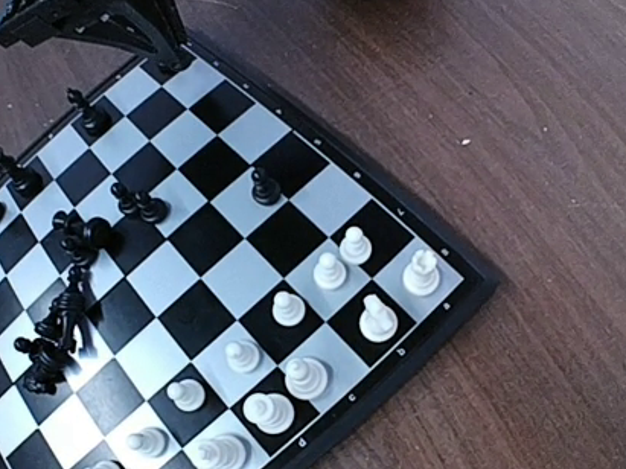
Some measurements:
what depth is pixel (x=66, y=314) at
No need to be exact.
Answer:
Approx. 256 millimetres.
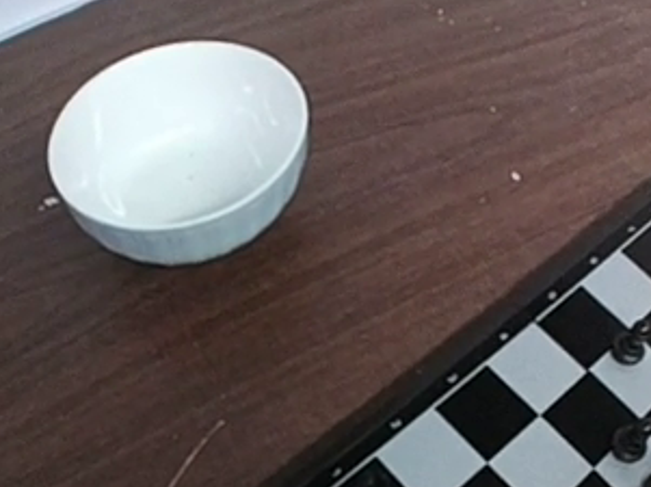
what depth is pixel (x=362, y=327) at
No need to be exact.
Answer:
Approx. 330 millimetres.
